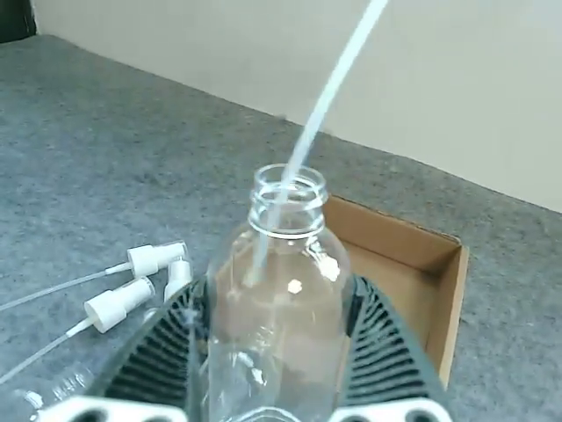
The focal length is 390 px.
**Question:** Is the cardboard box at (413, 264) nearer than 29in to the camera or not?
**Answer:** yes

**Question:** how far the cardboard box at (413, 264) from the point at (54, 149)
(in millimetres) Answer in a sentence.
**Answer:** The segment joining the cardboard box at (413, 264) and the point at (54, 149) has a length of 372mm.

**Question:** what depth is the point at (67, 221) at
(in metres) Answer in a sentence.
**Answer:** The point at (67, 221) sits 0.333m from the camera.

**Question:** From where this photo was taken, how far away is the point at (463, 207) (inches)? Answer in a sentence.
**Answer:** The camera sees the point at (463, 207) at a depth of 16.2in.

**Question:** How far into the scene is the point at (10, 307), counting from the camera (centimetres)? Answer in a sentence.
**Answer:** The camera is separated from the point at (10, 307) by 26.5cm.

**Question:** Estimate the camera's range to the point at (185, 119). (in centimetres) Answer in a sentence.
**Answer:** The point at (185, 119) is at a depth of 49.2cm.

